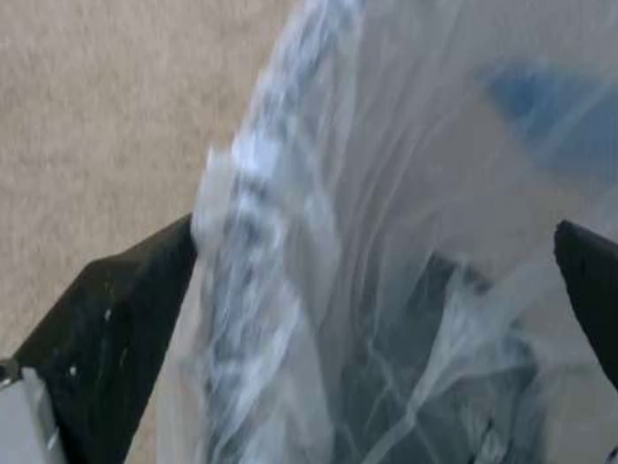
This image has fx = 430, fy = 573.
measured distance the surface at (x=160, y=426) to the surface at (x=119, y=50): 26 cm
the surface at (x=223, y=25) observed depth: 42 cm
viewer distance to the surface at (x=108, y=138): 38 cm
